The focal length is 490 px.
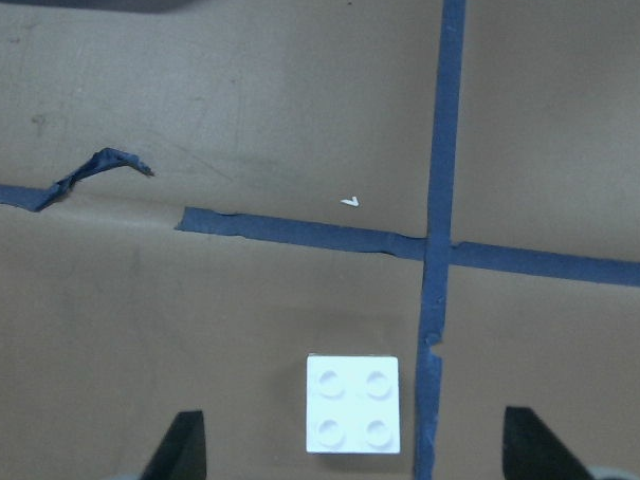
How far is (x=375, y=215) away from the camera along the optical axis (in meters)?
0.200

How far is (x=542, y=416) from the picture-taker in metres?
0.187

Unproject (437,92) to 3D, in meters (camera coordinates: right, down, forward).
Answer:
(0.050, -0.063, 0.211)

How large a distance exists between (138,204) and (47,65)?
0.249ft

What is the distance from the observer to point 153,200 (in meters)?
0.200

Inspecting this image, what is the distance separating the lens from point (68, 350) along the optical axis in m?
0.189

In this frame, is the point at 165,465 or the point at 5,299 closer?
the point at 165,465

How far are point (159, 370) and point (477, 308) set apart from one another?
0.126 meters

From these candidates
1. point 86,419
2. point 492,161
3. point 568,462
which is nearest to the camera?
point 568,462

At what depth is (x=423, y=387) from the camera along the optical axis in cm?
18.8

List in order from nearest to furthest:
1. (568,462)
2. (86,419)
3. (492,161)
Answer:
(568,462)
(86,419)
(492,161)

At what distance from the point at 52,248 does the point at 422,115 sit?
0.161m

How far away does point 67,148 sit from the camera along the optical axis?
204 millimetres

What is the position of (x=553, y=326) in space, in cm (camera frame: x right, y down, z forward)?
(9.1, 3.4, 19.3)

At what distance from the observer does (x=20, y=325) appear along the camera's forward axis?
0.624ft

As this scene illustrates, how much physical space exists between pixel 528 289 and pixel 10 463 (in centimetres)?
20.9

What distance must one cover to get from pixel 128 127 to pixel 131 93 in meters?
0.015

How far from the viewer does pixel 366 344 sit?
19.1 centimetres

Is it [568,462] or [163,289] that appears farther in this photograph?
[163,289]

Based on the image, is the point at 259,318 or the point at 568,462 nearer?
the point at 568,462

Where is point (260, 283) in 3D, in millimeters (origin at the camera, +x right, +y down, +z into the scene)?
(-23, 17, 194)

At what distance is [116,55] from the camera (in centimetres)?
21.2

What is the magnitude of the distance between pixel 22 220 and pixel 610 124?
0.247 meters
